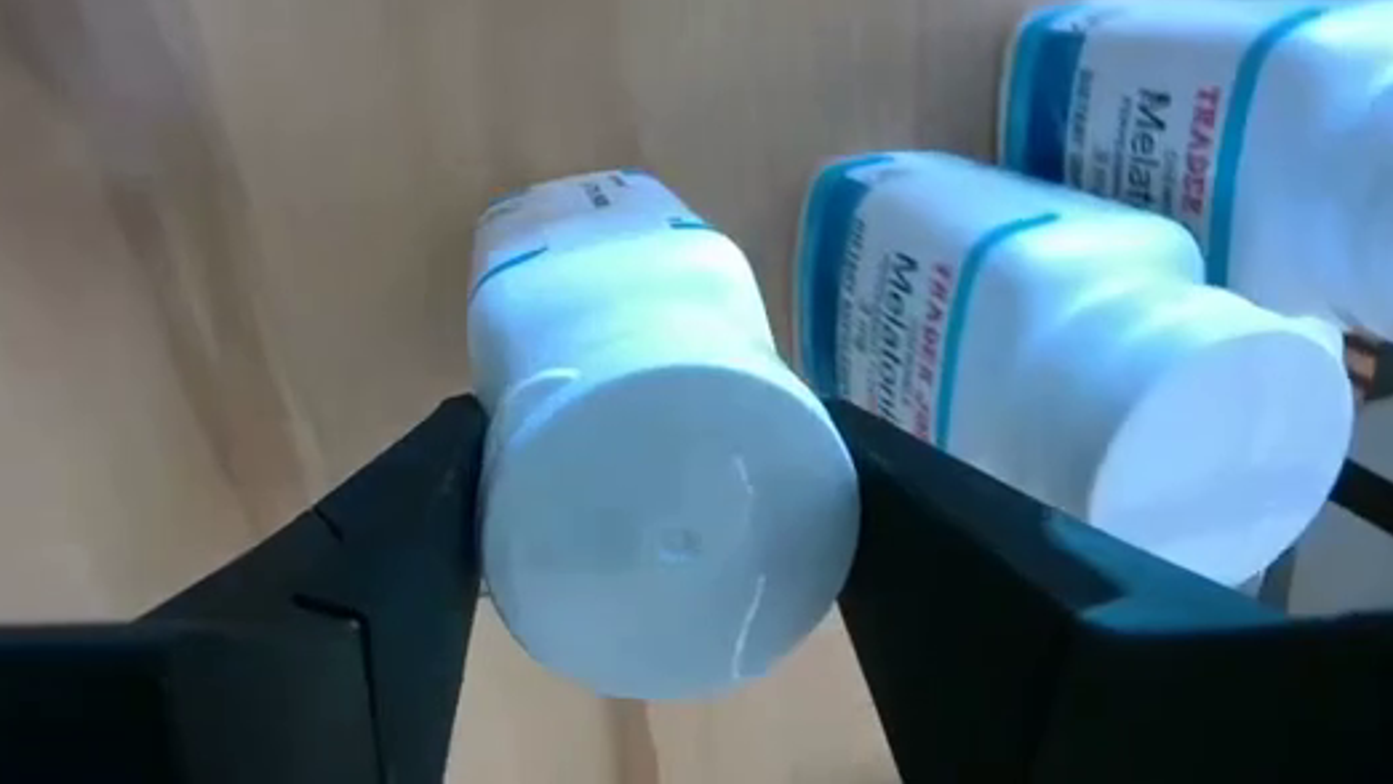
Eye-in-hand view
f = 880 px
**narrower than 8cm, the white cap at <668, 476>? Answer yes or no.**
Yes

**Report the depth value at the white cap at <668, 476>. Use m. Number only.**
0.087

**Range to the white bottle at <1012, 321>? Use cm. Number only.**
11.6

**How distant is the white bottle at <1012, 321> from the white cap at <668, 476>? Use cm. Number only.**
5.9

